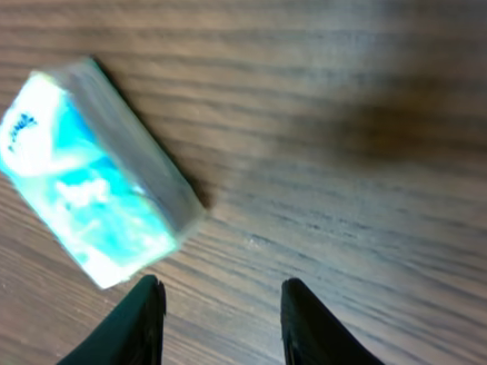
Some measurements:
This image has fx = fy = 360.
The estimated depth of the teal packet near (87, 166) from the camera is 4.6 inches.
Aligning the TCP with the teal packet near (87, 166) requires a shift to the left.
In the eye-in-hand camera, the up/down gap between the gripper's aim and the teal packet near (87, 166) is 0.9 inches up.
